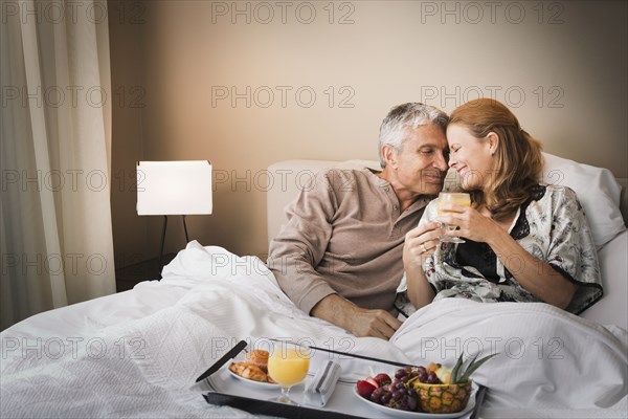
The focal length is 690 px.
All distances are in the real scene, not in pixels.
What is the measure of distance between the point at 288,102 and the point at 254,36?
0.38 meters

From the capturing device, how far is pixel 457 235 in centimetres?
206

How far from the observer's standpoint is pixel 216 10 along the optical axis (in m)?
3.59

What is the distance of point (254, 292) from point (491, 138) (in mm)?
927

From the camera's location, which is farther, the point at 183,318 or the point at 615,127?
the point at 615,127

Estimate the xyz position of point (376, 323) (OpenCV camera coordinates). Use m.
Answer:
(0.19, 0.35, 2.11)

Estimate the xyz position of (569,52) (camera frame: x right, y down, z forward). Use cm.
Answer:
(103, -63, 279)

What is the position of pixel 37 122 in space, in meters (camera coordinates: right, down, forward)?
(-1.23, -0.39, 3.08)

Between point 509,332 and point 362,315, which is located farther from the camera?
point 362,315

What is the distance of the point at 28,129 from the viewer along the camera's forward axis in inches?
123

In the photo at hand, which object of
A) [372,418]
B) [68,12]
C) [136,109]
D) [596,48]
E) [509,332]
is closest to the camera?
[372,418]

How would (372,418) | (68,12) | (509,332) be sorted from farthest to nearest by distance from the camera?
(68,12)
(509,332)
(372,418)

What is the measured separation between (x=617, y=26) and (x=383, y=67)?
99 cm

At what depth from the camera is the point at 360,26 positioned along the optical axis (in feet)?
10.5

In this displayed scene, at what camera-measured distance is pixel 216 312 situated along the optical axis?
6.70ft

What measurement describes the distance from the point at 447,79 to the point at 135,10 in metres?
1.83

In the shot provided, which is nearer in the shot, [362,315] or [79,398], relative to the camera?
[79,398]

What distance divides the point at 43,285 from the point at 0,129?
2.46ft

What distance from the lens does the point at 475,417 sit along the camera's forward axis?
4.50 ft

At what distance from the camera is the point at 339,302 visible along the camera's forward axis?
7.30 feet

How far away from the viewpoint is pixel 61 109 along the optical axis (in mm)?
3250

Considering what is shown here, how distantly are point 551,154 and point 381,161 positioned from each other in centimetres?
70

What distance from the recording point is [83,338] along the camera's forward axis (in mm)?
1913
